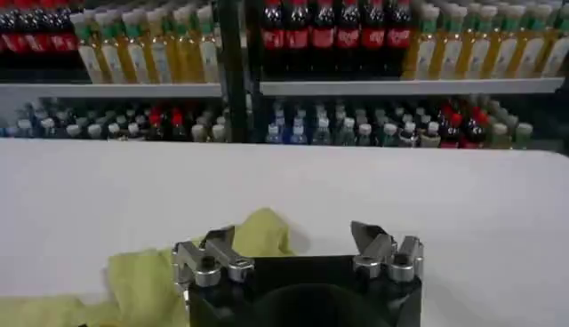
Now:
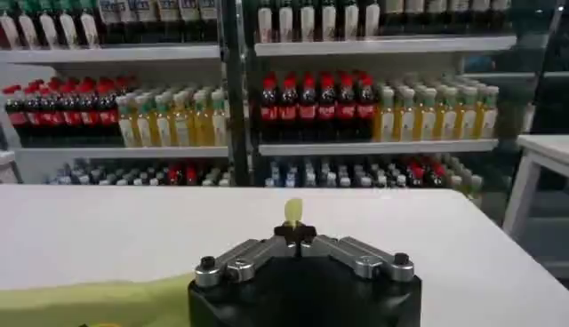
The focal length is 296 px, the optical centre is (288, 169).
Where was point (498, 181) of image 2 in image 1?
[551, 131]
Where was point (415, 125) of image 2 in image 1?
[461, 58]
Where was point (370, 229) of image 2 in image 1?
[450, 223]
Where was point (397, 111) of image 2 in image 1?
[440, 39]
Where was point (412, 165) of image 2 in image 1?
[446, 110]
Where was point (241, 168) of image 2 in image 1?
[238, 111]
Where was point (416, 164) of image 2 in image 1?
[450, 109]
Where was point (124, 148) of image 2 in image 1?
[91, 85]
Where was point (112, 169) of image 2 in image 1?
[82, 110]
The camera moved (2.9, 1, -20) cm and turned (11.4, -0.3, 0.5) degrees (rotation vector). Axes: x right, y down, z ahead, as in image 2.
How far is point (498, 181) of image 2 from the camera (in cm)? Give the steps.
In image 1: (551, 131)
Lens distortion: small
Corrected for the turn = (551, 131) rotated by (-11.4, 0.3, -0.5) degrees = (552, 188)
Parallax in x = 552 - 498 = 54 px
Pixels from centre = 552 - 288 = 264 px
Depth = (focal length * move right - pixels from centre * move ahead) / parallax = (296 * 2.9 - 264 * (-20)) / 54 = (858.4 - (-5280)) / 54 = 6138.4 / 54 = 113.7 cm
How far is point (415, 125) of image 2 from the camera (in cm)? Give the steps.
In image 1: (461, 58)
Lens distortion: small
Corrected for the turn = (461, 58) rotated by (-11.4, 0.3, -0.5) degrees = (453, 120)
Parallax in x = 453 - 415 = 38 px
Pixels from centre = 453 - 288 = 165 px
Depth = (focal length * move right - pixels from centre * move ahead) / parallax = (296 * 2.9 - 165 * (-20)) / 38 = (858.4 - (-3300)) / 38 = 4158.4 / 38 = 109.4 cm
